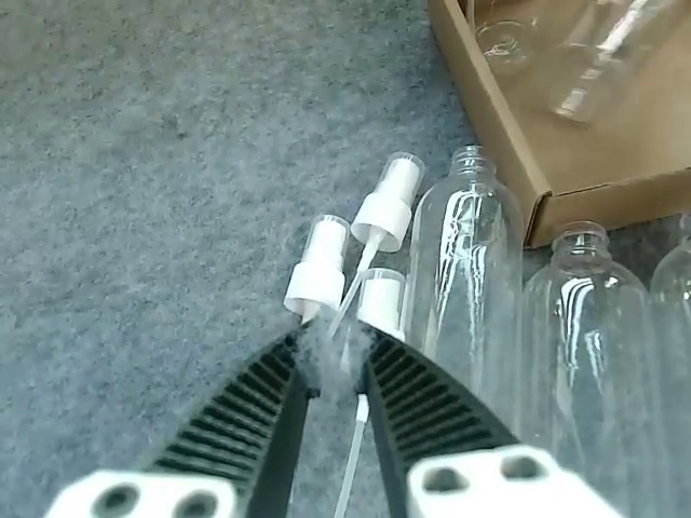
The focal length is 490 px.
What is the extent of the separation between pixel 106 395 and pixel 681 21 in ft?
1.080

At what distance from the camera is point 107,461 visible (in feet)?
0.653

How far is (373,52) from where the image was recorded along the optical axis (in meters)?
0.274

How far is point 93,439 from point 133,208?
0.114 meters

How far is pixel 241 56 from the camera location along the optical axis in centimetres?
29.1

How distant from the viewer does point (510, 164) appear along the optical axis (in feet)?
0.628

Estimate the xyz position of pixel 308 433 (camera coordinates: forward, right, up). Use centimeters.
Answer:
(18.9, -1.4, -6.8)

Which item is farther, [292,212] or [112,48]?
[112,48]

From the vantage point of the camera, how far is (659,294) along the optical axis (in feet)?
0.614

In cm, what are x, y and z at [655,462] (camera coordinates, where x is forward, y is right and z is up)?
(16.3, 10.4, -6.9)

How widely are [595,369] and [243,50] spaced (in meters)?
0.252

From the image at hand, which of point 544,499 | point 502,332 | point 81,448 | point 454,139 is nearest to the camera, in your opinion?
point 544,499

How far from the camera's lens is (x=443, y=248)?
0.586 ft

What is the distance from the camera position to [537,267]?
0.203m

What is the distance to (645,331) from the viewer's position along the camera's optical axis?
173 millimetres

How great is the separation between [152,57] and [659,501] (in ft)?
1.098

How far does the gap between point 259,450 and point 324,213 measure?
155 mm

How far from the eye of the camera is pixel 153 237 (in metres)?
0.244

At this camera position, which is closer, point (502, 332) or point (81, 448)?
point (502, 332)

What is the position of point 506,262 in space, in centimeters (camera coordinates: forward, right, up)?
(18.6, 6.2, -0.2)

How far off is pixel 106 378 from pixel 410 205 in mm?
154

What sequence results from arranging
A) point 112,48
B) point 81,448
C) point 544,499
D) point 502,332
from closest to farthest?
1. point 544,499
2. point 502,332
3. point 81,448
4. point 112,48
